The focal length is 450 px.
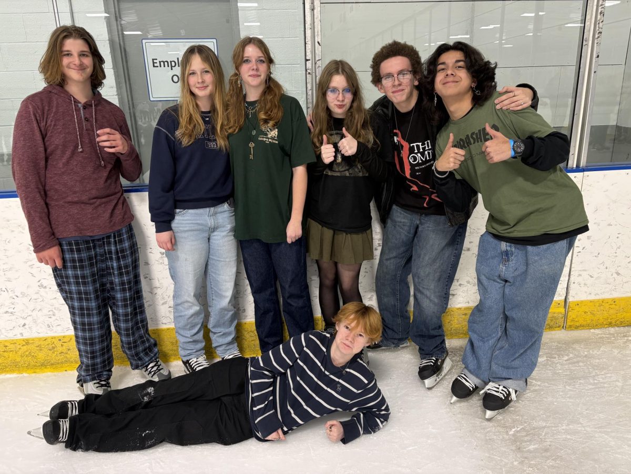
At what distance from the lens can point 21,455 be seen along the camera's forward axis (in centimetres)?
166

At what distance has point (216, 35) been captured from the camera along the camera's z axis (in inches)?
81.6

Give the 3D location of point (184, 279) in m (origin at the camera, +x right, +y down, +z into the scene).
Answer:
(-0.57, 0.19, 1.99)

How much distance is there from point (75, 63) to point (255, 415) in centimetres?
146

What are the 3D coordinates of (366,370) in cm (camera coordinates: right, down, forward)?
(19, 49, 167)

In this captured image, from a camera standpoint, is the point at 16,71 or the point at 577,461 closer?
the point at 577,461

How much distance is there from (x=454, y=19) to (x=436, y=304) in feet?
4.46

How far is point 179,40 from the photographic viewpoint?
205 centimetres

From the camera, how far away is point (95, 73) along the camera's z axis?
5.89 feet

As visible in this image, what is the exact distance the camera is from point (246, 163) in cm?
187

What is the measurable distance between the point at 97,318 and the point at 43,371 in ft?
2.04

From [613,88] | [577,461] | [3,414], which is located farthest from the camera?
[613,88]

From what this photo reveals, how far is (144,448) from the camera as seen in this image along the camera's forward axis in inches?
65.6

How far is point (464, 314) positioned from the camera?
2432 mm

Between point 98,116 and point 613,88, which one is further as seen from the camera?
point 613,88

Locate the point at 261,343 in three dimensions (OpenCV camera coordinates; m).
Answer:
(-0.26, 0.51, 2.18)

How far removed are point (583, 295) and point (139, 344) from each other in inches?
90.6

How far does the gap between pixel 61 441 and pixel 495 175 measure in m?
1.83

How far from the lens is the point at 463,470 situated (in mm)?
1561

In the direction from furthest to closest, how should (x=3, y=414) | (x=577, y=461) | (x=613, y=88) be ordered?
(x=613, y=88), (x=3, y=414), (x=577, y=461)

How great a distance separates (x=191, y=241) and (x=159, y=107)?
69cm

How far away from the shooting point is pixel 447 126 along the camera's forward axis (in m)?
1.76

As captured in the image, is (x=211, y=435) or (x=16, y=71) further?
(x=16, y=71)
